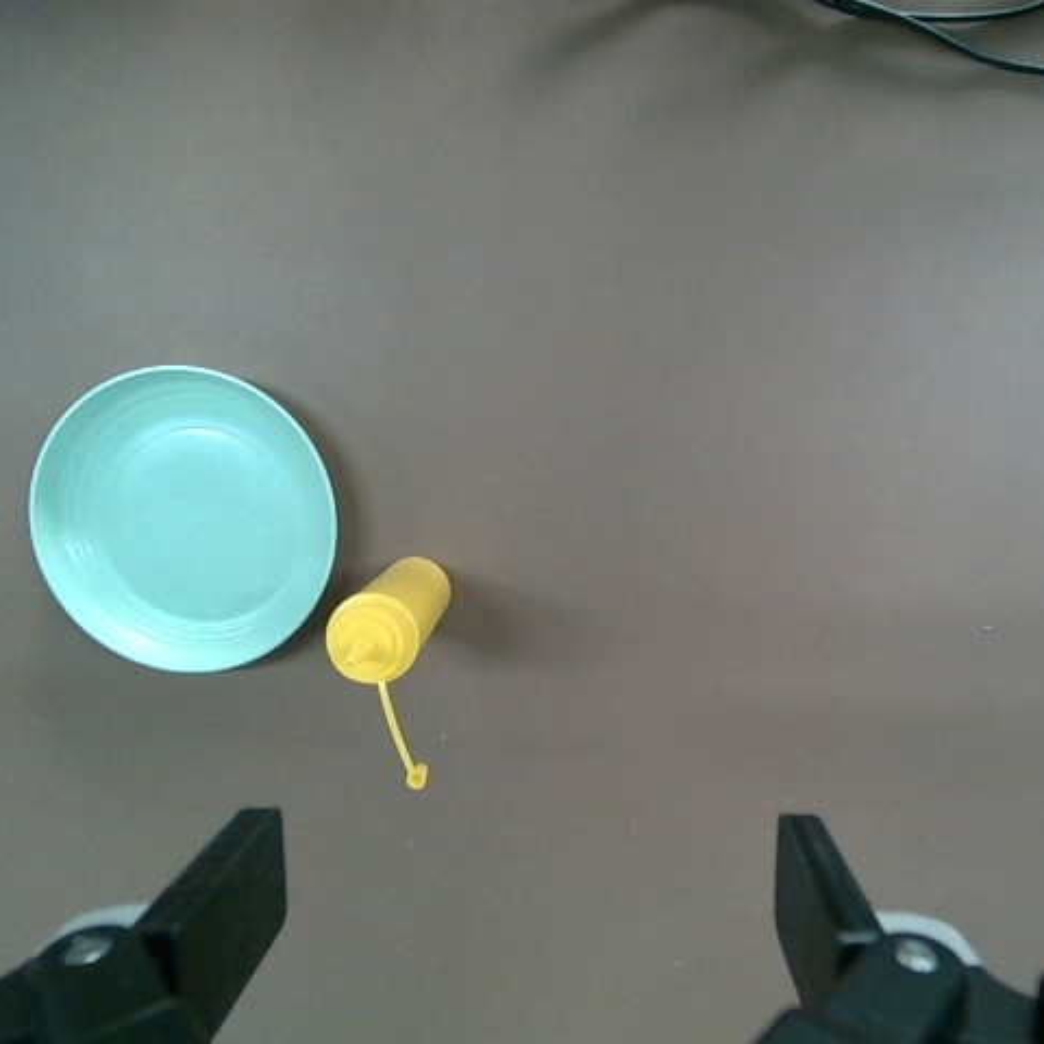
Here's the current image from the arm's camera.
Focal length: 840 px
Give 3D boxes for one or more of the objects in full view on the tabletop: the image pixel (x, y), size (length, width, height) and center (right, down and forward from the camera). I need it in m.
1. yellow squeeze bottle: [373, 638], [0.098, 0.048, 0.153], [-0.056, 0.072, 0.505] m
2. turquoise plate: [181, 516], [0.198, 0.195, 0.019], [-0.222, -0.001, 0.580] m

